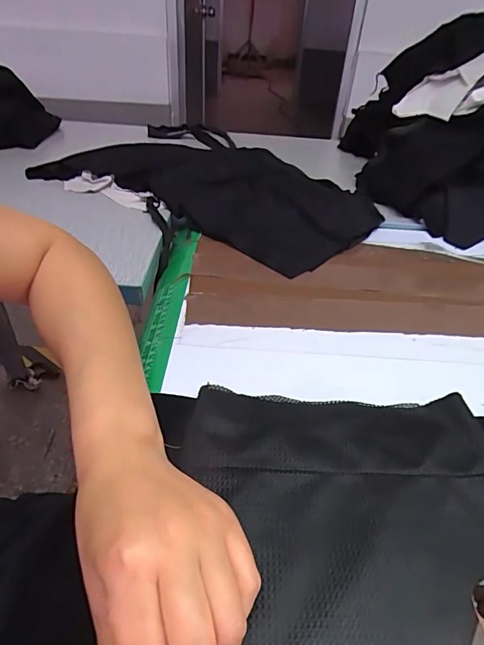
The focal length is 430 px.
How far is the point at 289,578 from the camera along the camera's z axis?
0.244 metres

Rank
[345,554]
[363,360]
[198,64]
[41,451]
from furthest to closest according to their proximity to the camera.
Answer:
[198,64] > [41,451] > [363,360] > [345,554]

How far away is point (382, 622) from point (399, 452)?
10.9cm

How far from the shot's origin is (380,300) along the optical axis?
466 mm

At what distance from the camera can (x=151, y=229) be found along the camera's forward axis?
0.543 m

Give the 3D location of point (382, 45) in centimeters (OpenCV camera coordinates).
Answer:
(57.5, -113.6, 177.6)

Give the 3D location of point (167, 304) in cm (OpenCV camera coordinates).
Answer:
(-7.8, -1.9, 45.0)

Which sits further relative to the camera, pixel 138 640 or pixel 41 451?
pixel 41 451

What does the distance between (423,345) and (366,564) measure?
22.3 centimetres

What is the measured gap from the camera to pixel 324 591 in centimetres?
24.1

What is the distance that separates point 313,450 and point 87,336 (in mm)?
181

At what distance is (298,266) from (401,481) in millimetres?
269

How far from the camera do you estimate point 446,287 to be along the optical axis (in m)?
0.486

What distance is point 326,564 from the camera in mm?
252

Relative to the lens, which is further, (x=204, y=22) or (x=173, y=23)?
(x=204, y=22)

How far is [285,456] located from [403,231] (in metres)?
0.420

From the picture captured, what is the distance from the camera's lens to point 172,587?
0.180 meters

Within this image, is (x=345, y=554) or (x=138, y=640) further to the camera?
(x=345, y=554)

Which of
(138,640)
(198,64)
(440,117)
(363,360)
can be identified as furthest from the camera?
(198,64)

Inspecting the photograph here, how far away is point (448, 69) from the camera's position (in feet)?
2.058

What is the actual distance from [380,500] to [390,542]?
0.085ft

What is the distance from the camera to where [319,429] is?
1.050 feet

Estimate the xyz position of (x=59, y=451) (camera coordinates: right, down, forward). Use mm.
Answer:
(-474, 334, 1120)
